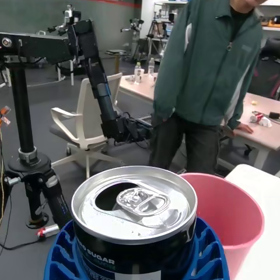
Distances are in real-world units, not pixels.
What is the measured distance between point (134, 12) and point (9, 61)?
796.7 cm

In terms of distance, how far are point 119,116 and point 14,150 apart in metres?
2.35

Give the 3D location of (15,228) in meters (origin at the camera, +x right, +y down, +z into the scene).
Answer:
(-0.849, 0.605, 1.545)

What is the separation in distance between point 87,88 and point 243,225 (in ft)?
4.94

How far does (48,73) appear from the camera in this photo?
217.39 inches

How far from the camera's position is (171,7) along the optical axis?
267.66 inches

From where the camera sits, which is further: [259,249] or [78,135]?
[78,135]

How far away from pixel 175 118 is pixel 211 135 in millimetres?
207

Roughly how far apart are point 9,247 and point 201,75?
1500mm

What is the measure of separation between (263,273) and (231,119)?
927 millimetres

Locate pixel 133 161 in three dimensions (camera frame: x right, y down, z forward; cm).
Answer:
(-7.0, 22.9, 239.7)

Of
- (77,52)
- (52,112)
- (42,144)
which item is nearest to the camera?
(77,52)

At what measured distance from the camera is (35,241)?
1.46 meters

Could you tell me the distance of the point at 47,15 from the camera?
239.89 inches

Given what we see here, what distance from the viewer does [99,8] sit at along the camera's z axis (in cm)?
674.5

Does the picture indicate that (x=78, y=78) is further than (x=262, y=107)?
Yes

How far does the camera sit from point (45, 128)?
299.3cm

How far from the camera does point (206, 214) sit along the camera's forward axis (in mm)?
434

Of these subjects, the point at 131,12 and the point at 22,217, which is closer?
the point at 22,217

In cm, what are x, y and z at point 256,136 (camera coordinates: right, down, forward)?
(71.3, -2.3, 140.0)

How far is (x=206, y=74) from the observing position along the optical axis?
100.3cm

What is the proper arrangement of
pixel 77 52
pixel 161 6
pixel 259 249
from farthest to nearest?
pixel 161 6 > pixel 259 249 > pixel 77 52

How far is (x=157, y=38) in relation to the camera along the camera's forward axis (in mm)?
6210
